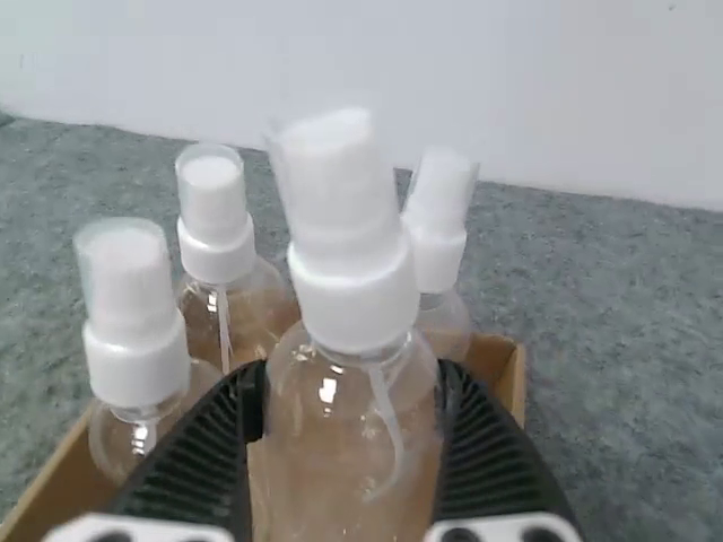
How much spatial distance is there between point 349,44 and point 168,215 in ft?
0.56

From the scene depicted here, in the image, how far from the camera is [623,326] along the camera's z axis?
0.931ft

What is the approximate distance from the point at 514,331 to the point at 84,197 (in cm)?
31.1

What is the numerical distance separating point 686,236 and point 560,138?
103 millimetres

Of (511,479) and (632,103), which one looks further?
(632,103)

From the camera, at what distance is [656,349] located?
0.27 metres

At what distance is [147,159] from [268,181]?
0.10 metres

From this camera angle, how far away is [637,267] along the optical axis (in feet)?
1.04

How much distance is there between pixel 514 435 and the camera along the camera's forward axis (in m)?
0.10

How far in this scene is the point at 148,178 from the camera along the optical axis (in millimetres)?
387

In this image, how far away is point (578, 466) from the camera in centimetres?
22.9

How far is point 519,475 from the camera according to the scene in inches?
3.41

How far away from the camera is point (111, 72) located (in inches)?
15.87

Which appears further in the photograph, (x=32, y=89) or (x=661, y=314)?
(x=32, y=89)

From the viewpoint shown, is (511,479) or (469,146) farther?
(469,146)

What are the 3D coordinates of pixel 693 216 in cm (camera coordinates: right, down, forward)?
(21.8, -3.8, 34.6)

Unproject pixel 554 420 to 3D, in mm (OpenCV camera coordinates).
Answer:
(87, 71, 245)
